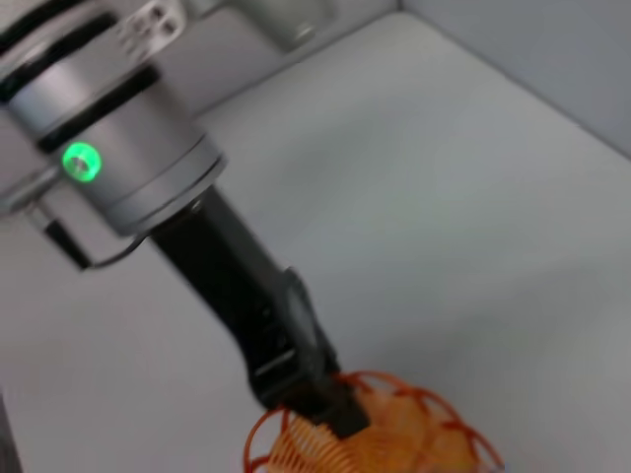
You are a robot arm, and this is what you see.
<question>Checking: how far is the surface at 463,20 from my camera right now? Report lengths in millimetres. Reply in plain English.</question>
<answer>The distance from the camera to the surface at 463,20 is 666 millimeters.</answer>
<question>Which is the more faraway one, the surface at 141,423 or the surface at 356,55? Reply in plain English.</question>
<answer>Checking the surface at 141,423 against the surface at 356,55, the farther from the camera turns out to be the surface at 356,55.</answer>
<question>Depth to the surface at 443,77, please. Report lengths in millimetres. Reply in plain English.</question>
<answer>The depth of the surface at 443,77 is 610 millimeters.</answer>
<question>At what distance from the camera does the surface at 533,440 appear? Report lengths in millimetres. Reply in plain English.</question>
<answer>The distance from the camera to the surface at 533,440 is 426 millimeters.</answer>
